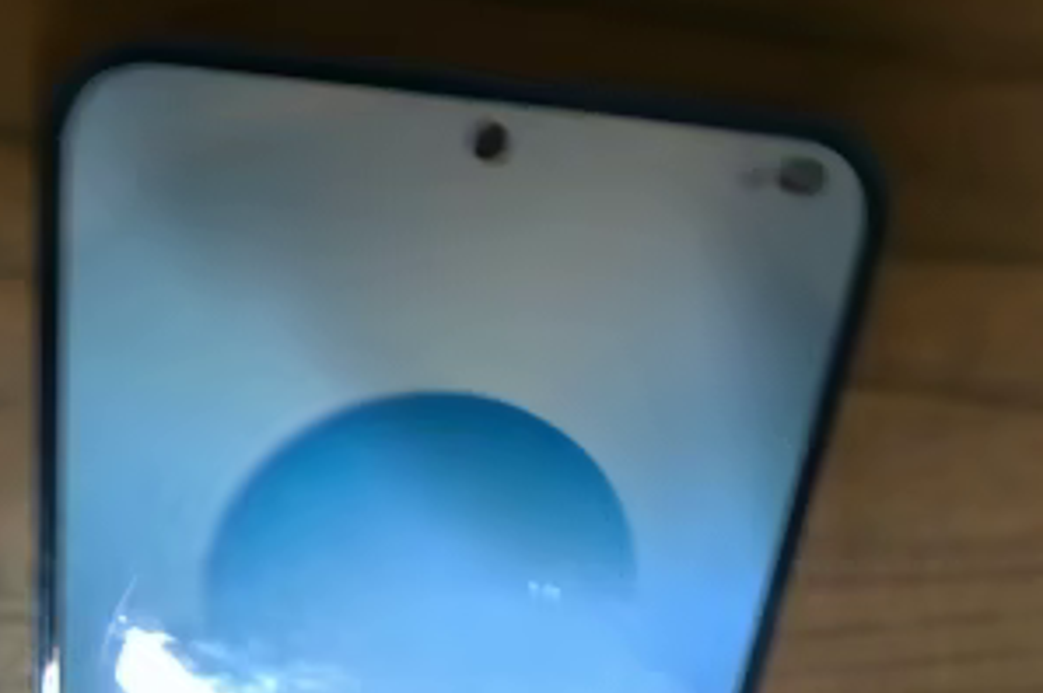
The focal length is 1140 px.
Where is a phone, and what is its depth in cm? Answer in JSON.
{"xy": [449, 309], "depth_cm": 10.3}
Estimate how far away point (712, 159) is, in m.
0.101
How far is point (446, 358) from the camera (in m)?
0.104
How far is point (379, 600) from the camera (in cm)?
11.2
